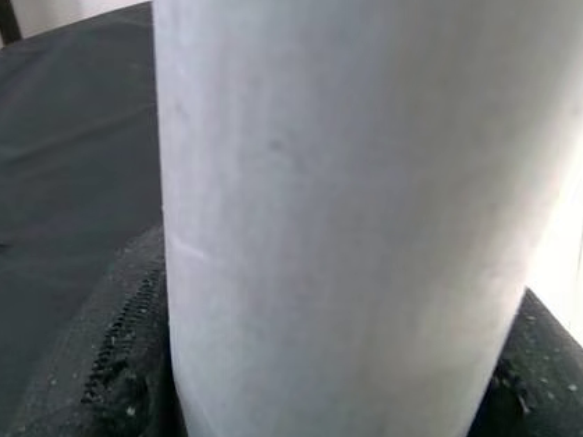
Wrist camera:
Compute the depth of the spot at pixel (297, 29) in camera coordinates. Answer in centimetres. Roughly 4 centimetres
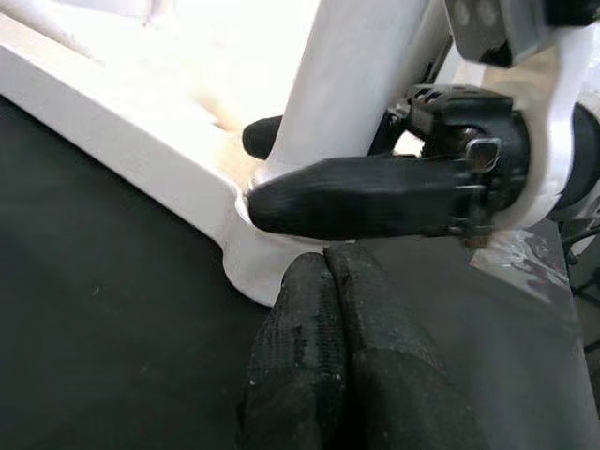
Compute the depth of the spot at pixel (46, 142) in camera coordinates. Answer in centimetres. Roughly 22 centimetres
